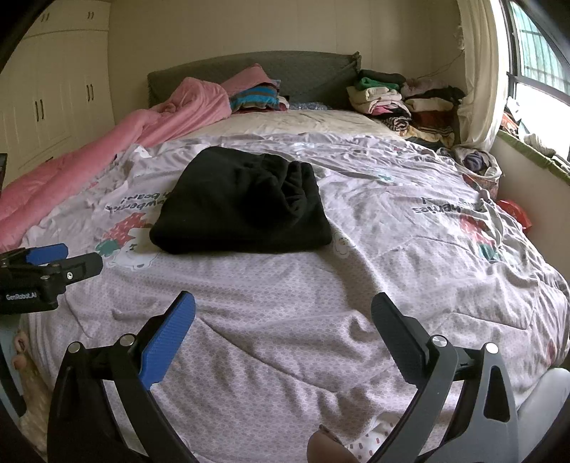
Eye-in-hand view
What distance is the surface at (228, 384) from the camera at? Roughly is fine.
Roughly 5 inches
What distance is the surface at (275, 84) from the camera at? Roughly is fine.
Roughly 60 inches
What distance is the surface at (239, 354) from the camera at? Roughly is fine.
Roughly 6 inches
What distance is the surface at (454, 343) from the camera at? Roughly is fine.
Roughly 5 inches
What distance is the surface at (273, 141) from the camera at? Roughly is fine.
Roughly 25 inches
What distance is the surface at (137, 121) from the camera at? Roughly is fine.
Roughly 30 inches
So how far away from us is the surface at (405, 192) in this picture? Roughly is fine.
Roughly 14 inches
